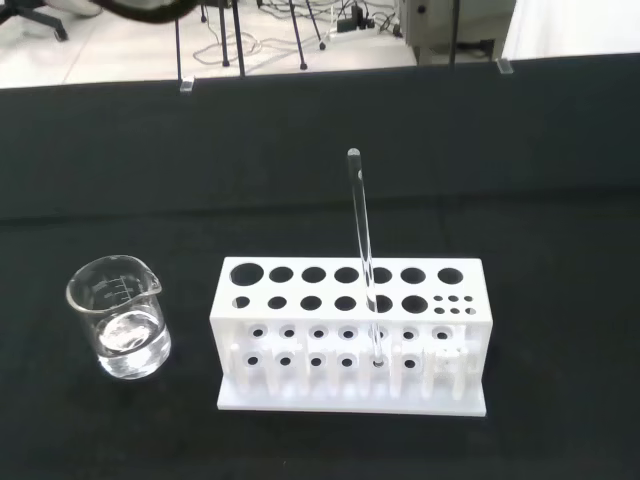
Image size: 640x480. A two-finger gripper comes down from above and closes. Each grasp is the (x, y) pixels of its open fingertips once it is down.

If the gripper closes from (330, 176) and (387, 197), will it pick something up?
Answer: Yes

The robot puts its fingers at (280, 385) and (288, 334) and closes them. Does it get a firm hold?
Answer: No

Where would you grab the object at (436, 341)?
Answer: [[343, 204], [345, 175]]

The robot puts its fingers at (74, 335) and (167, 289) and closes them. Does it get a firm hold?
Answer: Yes

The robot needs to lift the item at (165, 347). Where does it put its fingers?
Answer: [[66, 325], [168, 283]]

